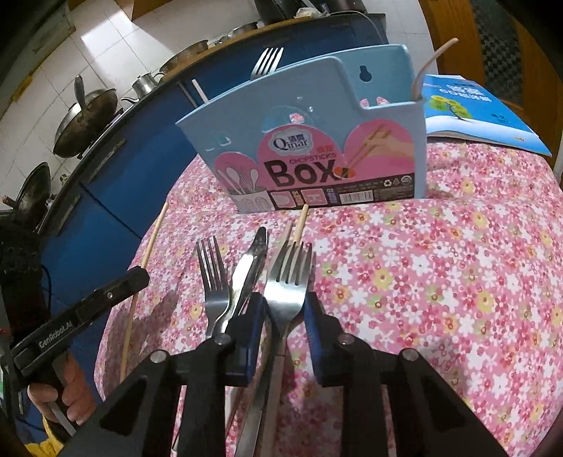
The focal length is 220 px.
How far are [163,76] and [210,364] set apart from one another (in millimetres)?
635

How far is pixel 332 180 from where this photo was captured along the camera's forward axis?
15.0cm

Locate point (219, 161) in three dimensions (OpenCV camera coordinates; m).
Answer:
(-0.053, -0.071, 0.168)

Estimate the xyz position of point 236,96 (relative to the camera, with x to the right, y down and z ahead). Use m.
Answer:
(-0.029, -0.095, 0.113)

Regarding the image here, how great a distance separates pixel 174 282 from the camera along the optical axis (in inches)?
7.92

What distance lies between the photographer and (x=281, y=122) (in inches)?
4.81

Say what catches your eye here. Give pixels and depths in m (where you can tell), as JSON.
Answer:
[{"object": "pale curved handle", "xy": [418, 84], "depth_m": 0.083}, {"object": "smooth steel knife", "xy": [248, 271], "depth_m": 0.164}, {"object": "glossy blue booklet", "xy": [472, 113]}, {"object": "shiny steel fork", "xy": [287, 278], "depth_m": 0.133}]

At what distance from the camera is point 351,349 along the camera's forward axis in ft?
0.24

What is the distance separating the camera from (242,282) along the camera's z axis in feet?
0.53

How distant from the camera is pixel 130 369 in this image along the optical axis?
16.0 cm

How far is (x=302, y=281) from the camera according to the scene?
0.13 metres

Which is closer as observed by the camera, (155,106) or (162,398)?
(162,398)

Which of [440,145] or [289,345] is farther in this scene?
[440,145]

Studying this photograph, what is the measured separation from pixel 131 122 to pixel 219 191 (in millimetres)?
402

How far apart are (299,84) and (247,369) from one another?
142mm

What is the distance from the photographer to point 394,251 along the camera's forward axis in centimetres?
12.5

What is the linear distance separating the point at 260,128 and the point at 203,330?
156 millimetres

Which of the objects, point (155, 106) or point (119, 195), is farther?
point (119, 195)
